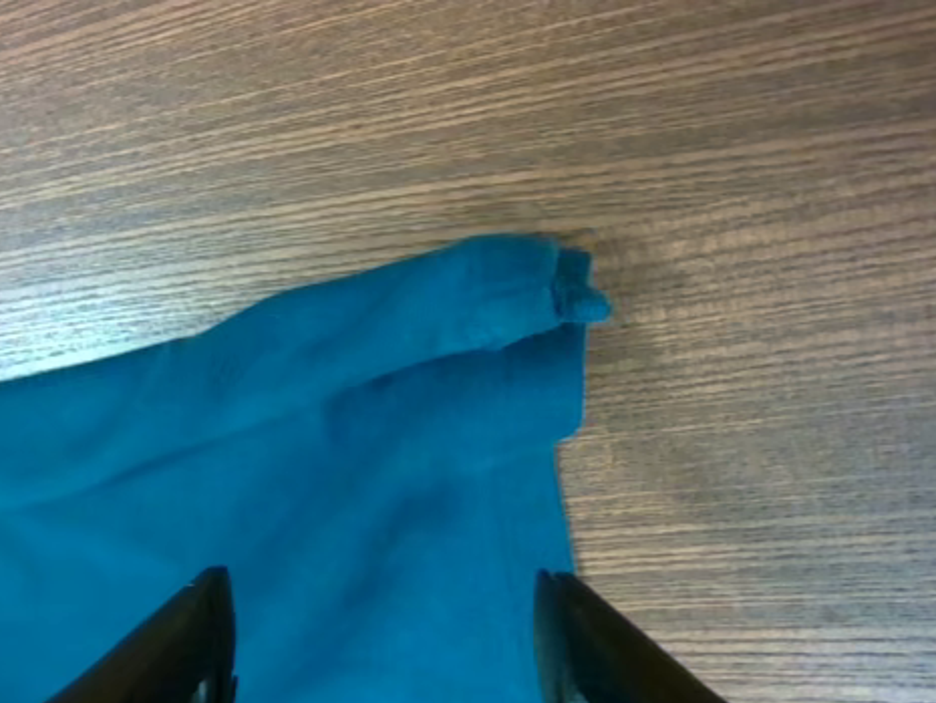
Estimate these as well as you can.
Prompt: Work out how far the cloth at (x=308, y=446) is from the camera's viewpoint. (in cm)
Response: 18 centimetres

Prompt: Which way must you shift to be aligned with the cloth: left or right?
Response: Left

